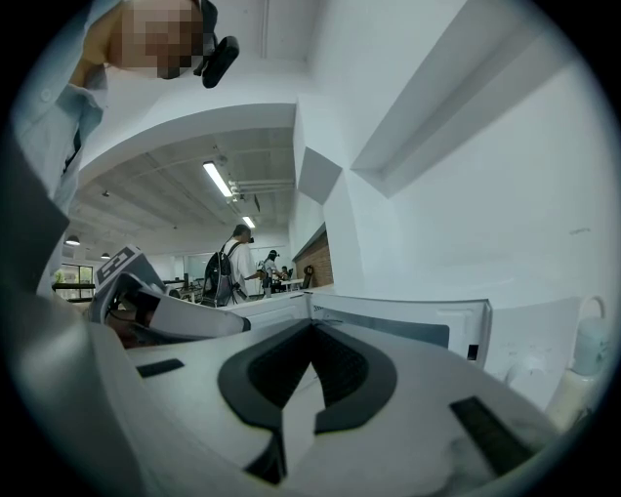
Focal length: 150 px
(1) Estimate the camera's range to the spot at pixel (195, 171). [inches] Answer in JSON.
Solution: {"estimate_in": 86.4}
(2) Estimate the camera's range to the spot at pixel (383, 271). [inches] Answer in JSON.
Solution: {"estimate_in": 20.9}
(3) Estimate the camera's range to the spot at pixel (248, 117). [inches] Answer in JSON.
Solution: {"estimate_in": 30.1}
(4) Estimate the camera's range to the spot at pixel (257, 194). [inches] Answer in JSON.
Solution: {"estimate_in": 124.2}
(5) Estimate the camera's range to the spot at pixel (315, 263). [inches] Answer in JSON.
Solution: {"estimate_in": 83.1}
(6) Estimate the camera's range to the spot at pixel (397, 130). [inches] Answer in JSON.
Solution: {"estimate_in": 14.2}
